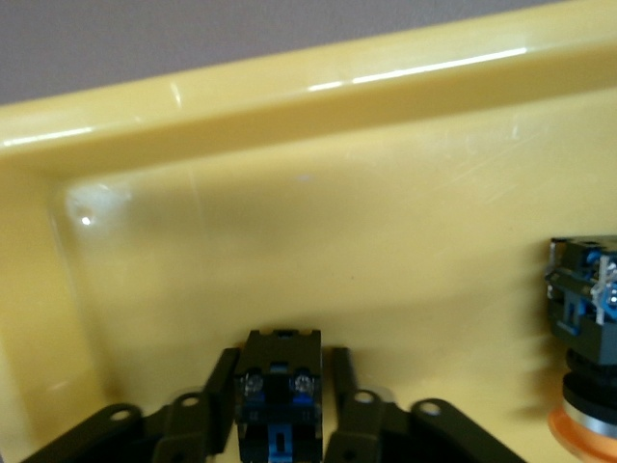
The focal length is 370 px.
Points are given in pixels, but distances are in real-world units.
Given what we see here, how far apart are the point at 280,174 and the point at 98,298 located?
92 mm

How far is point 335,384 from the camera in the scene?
0.139 m

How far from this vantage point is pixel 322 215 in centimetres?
14.6

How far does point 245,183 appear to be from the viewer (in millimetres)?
144

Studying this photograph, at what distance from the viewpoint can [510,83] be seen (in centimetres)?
12.2

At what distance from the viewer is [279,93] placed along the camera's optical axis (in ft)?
0.376

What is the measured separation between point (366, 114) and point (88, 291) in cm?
13.2

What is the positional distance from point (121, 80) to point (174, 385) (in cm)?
12.6

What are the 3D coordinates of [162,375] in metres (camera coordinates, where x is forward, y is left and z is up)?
(0.161, 0.064, -0.062)

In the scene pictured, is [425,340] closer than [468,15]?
No

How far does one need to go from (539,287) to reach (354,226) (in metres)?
0.079

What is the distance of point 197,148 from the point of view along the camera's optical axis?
0.134 m

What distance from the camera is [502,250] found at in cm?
14.7

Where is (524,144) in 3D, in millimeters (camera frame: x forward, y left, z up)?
(139, -80, 33)

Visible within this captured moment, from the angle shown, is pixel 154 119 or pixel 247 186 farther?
pixel 247 186

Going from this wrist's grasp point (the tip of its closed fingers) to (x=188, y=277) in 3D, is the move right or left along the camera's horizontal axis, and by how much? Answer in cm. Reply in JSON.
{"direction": "left", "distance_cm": 3.9}

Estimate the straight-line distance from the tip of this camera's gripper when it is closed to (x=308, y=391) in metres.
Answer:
0.041

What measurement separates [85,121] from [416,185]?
11.6cm

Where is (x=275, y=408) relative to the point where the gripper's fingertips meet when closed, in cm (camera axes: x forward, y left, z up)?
(-3.9, 0.1, 0.1)

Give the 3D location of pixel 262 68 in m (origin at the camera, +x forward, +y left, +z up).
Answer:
(0.114, 0.015, 0.050)

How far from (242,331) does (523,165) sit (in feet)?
0.423

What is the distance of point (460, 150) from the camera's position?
0.140 metres

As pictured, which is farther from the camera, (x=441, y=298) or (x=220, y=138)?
(x=441, y=298)

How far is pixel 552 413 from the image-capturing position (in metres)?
0.148
